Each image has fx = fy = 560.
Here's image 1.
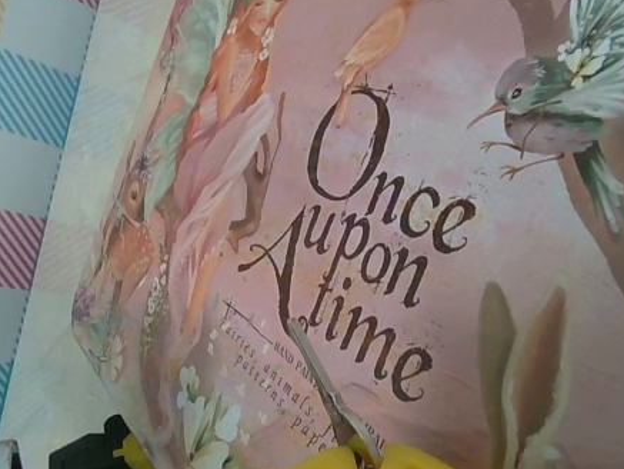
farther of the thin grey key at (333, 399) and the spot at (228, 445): spot at (228, 445)
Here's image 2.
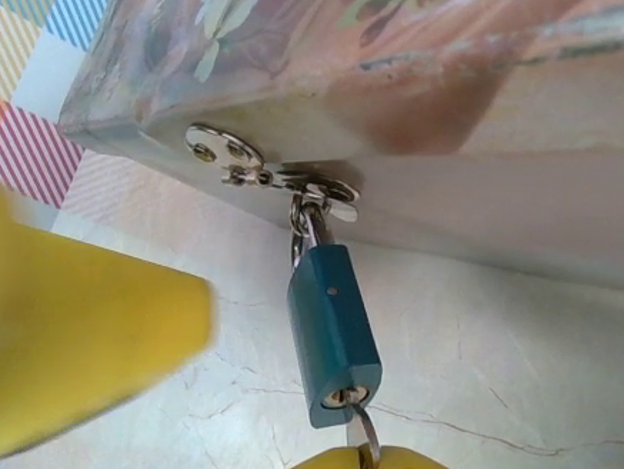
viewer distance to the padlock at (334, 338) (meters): 0.089
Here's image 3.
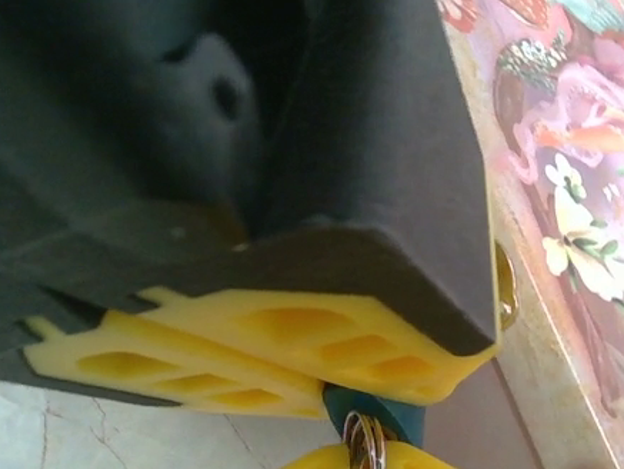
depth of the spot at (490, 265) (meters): 0.065
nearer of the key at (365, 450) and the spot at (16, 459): key at (365, 450)
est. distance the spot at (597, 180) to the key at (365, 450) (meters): 0.092
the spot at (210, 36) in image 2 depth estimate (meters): 0.102
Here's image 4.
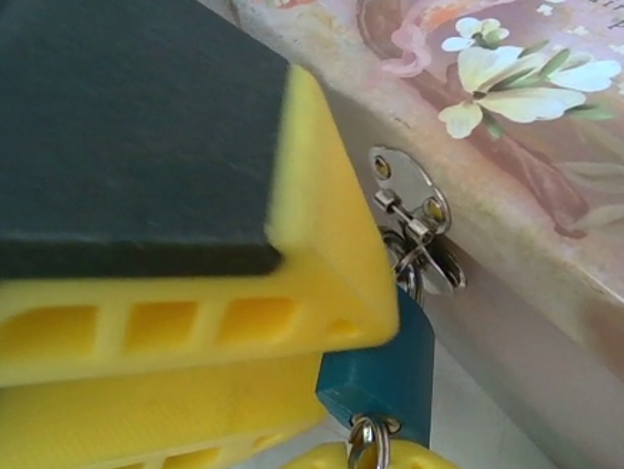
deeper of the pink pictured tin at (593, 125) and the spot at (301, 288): pink pictured tin at (593, 125)
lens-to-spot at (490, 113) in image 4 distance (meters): 0.097
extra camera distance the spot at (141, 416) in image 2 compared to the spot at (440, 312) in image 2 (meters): 0.123
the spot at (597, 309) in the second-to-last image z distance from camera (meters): 0.110
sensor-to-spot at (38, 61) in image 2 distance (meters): 0.638
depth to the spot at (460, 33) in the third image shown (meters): 0.128
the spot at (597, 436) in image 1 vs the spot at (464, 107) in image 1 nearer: spot at (597, 436) in image 1
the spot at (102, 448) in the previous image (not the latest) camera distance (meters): 0.135
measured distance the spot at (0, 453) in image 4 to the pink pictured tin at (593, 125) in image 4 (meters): 0.100
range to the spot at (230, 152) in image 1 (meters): 0.160
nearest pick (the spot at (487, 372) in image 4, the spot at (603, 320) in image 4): spot at (603, 320) in image 4
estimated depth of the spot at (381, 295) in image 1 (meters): 0.105
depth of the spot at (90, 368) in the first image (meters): 0.449
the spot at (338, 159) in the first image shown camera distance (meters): 0.124
